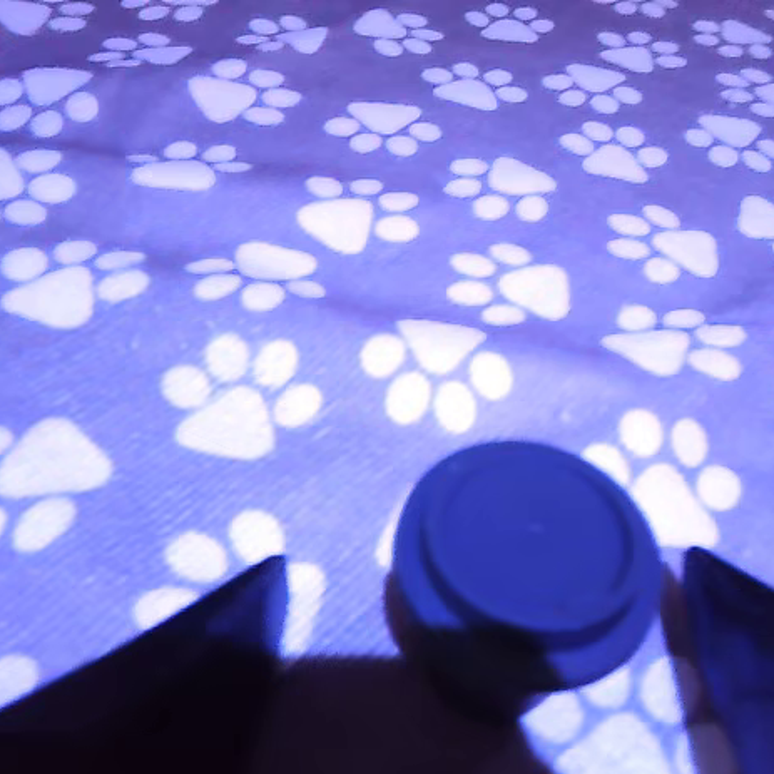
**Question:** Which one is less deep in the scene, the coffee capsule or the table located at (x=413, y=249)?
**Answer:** the coffee capsule

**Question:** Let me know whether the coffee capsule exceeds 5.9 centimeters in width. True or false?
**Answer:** false

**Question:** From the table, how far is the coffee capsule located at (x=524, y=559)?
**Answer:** around 11.8 centimeters

